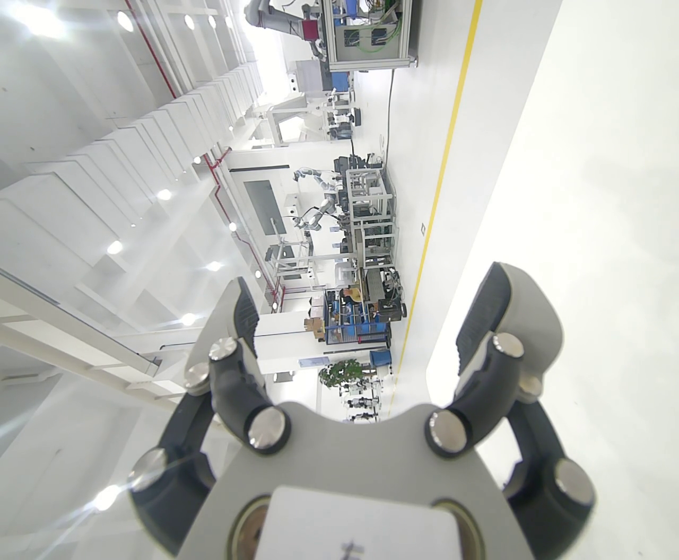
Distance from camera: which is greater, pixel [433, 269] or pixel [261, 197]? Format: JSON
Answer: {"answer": "pixel [261, 197]"}
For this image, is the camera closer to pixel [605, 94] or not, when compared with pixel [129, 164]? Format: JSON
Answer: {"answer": true}
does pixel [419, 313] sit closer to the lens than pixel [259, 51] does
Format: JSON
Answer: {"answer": true}
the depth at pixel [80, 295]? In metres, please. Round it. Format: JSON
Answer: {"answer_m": 3.4}
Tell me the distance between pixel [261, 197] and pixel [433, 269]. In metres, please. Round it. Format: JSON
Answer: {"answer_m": 5.7}
